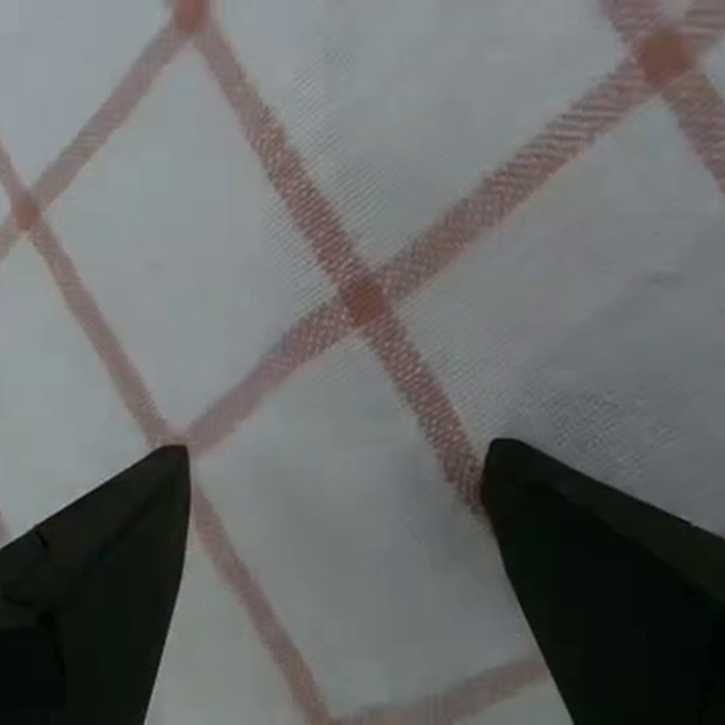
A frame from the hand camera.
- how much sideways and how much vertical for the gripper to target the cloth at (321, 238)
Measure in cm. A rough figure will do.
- left 0cm, up 4cm
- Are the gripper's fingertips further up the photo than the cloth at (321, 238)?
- no
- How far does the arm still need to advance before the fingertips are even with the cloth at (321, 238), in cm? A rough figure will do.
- ~2cm
